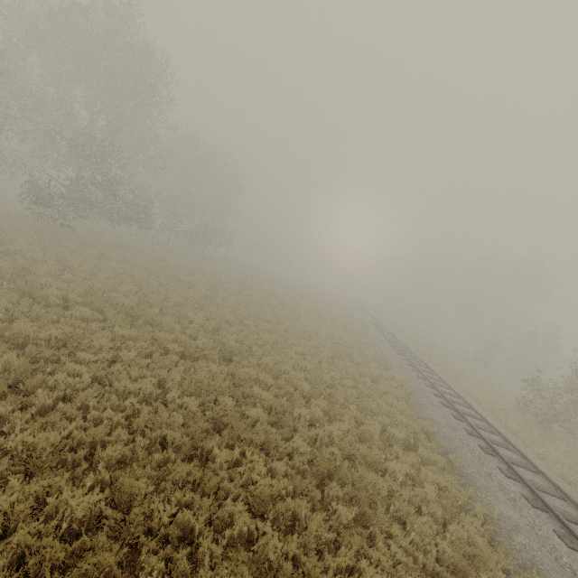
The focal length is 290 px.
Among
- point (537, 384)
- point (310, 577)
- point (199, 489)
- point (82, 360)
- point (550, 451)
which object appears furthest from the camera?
point (537, 384)

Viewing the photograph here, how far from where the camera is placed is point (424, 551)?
6145mm

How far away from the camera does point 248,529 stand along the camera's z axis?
522cm

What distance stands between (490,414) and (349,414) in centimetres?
1372

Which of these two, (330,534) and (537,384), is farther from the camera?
(537,384)

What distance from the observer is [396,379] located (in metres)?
16.5

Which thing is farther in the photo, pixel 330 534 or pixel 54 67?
pixel 54 67

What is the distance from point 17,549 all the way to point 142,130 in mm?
32493

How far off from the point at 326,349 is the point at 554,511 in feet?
37.4

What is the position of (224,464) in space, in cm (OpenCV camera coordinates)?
(-142, 385, 634)

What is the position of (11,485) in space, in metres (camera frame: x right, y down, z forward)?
(-4.31, 3.05, 4.48)

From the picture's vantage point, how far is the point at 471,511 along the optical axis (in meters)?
7.71

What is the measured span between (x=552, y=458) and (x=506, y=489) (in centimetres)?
790

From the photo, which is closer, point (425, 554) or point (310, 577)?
point (310, 577)

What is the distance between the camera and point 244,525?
516 centimetres

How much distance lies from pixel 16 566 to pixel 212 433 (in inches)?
155

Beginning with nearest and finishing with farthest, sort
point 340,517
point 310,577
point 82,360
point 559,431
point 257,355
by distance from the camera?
point 310,577 → point 340,517 → point 82,360 → point 257,355 → point 559,431

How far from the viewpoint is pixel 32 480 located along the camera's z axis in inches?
186

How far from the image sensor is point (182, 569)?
436cm

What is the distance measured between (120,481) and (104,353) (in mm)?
4774
